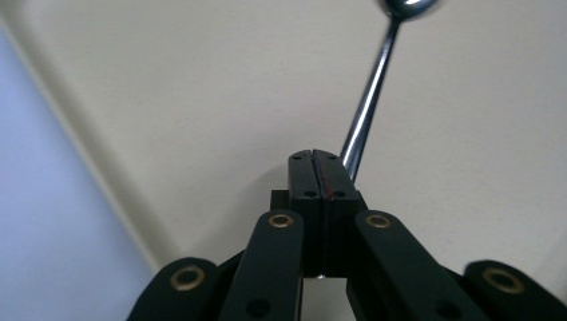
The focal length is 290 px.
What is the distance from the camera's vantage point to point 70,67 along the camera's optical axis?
13.2 centimetres

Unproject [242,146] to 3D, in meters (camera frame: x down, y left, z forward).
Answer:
(-0.006, 0.017, 0.122)

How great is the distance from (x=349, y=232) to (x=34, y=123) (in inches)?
5.39

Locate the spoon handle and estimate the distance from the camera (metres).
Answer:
(371, 94), 0.136 metres

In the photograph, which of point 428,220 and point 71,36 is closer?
point 428,220

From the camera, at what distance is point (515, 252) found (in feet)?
0.372

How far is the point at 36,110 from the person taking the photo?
125 mm

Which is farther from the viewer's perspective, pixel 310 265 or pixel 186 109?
pixel 186 109

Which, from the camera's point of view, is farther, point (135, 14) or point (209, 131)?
point (135, 14)

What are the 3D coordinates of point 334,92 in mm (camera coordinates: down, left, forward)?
(-32, -24, 135)

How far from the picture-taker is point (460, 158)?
0.126 m

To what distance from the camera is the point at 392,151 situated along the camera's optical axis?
0.125 m

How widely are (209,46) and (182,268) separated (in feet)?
0.378

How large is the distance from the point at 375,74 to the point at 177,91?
0.308 ft

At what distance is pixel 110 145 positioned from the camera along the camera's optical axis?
0.387ft

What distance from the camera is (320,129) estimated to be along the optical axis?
128 mm

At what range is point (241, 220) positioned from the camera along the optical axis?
0.361ft

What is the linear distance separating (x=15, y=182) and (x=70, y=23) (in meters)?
0.081
